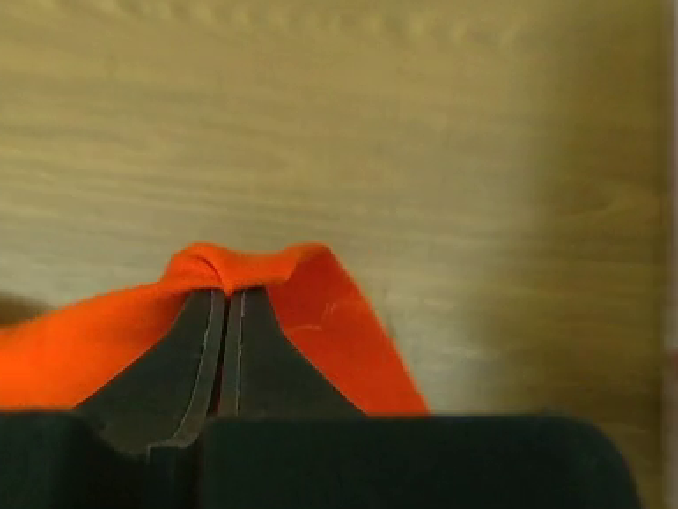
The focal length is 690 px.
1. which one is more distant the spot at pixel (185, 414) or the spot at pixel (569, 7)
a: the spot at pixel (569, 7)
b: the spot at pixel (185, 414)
a: the spot at pixel (569, 7)
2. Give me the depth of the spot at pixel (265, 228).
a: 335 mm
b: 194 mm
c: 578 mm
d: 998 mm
a: 335 mm
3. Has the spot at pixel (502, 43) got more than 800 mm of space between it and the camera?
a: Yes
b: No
b: No
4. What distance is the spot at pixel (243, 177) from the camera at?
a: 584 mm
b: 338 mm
b: 338 mm
